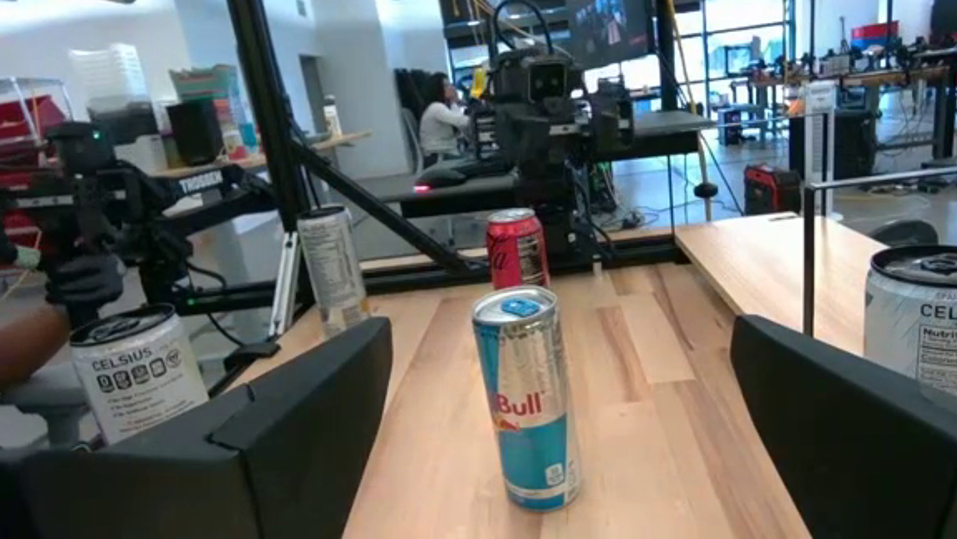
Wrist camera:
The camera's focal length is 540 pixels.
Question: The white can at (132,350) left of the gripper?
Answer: Yep

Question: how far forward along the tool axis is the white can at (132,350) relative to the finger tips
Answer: 0.167 m

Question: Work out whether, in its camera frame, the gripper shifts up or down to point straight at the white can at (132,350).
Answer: Down

